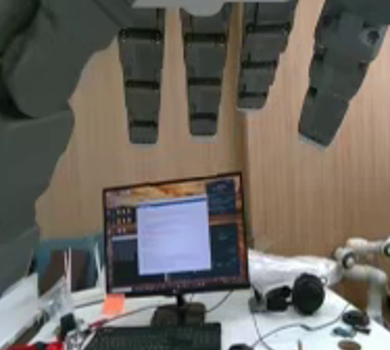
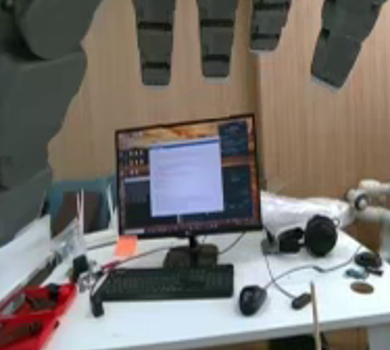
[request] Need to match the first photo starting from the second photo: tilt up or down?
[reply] up
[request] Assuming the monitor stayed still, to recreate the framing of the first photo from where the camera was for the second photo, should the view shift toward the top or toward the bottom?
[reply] toward the top
